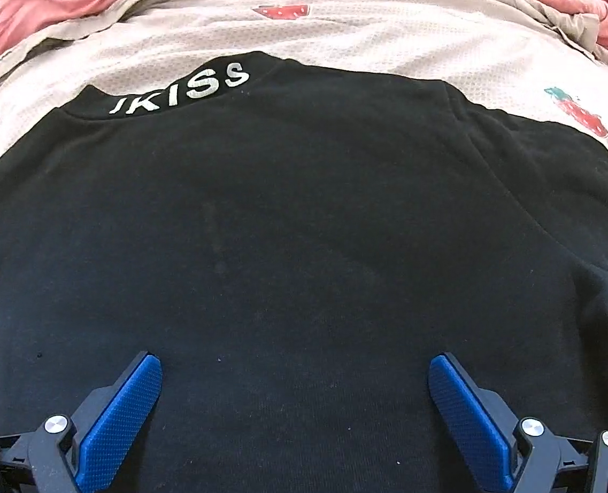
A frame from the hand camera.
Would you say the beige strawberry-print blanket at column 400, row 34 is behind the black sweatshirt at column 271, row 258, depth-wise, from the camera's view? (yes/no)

Yes

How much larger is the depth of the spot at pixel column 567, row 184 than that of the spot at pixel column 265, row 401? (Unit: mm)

49 millimetres

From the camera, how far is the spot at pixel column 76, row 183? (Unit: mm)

146 millimetres

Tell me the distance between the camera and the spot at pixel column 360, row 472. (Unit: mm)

79 millimetres

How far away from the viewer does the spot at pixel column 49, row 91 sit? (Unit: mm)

216 millimetres

